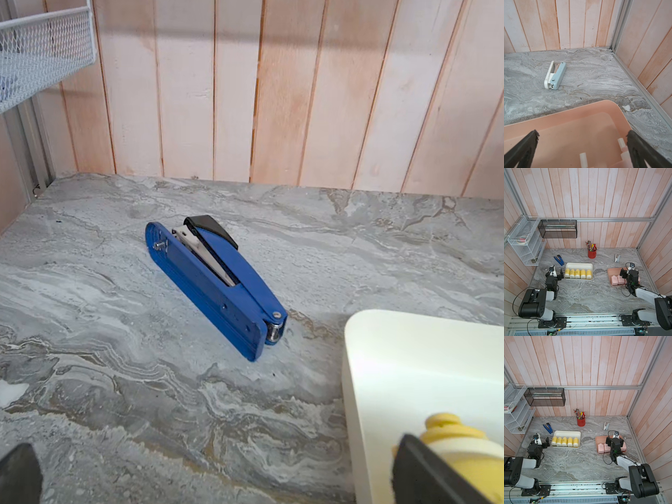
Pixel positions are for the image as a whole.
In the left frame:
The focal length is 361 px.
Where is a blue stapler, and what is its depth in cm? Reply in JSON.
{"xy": [215, 286], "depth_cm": 26.4}
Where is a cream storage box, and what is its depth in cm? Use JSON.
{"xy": [491, 365], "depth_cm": 23.4}
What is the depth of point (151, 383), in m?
0.239
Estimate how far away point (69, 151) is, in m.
0.497
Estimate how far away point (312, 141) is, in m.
0.455
